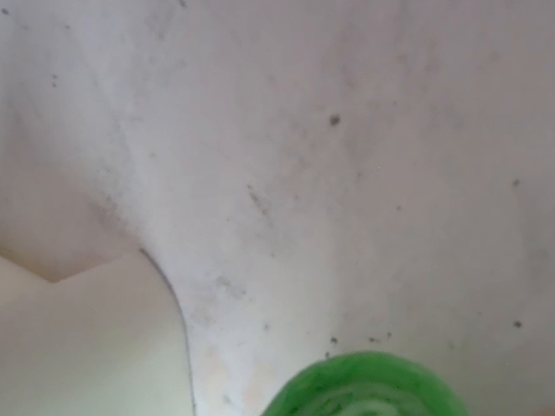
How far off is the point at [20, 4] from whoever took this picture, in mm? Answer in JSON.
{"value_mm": 137}
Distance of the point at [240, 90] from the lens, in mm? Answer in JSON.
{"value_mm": 102}
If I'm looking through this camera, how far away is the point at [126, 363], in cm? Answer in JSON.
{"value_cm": 11.9}
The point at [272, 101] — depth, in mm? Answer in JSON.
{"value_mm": 98}
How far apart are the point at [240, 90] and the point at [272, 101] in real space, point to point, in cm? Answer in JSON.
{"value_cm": 0.8}
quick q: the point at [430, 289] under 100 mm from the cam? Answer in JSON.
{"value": true}
